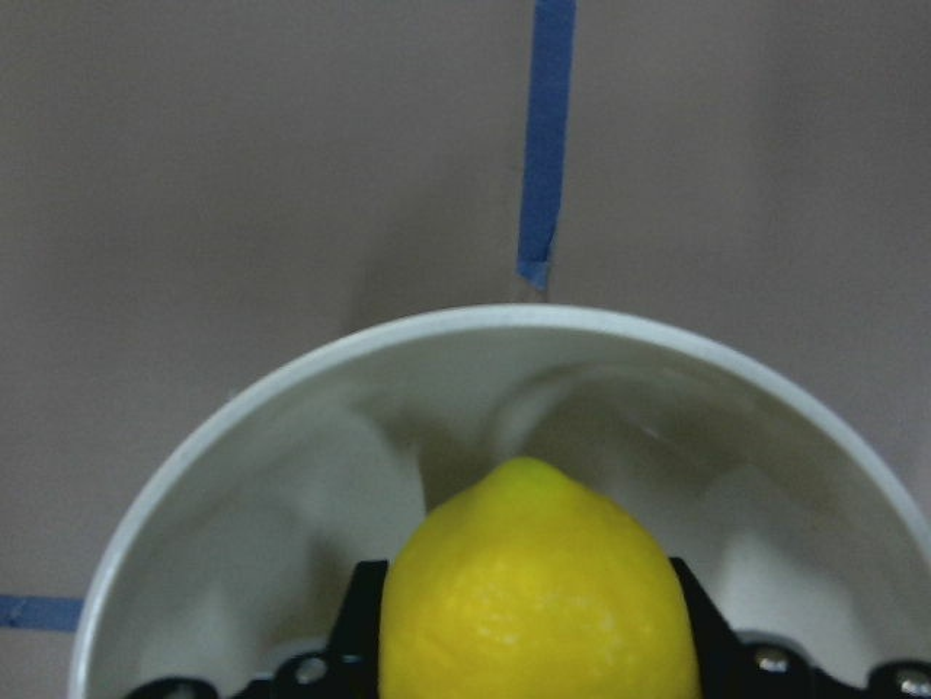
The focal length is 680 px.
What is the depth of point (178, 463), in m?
0.137
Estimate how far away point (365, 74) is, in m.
0.166
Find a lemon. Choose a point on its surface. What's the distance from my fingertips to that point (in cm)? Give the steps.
Where the fingertips would meet: at (518, 593), depth ≈ 16.0 cm
Lemon: at (528, 590), depth ≈ 11.0 cm
Forward = object depth - fingertip depth = 11.0 - 16.0 = -5.0 cm
Right of the fingertips ≈ -0.2 cm
Down from the fingertips ≈ -1.9 cm
Total distance = √(forward² + right² + down²) = √((-5.0)² + (-0.2)² + (-1.9)²) = 5.4 cm
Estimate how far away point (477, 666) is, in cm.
10.6
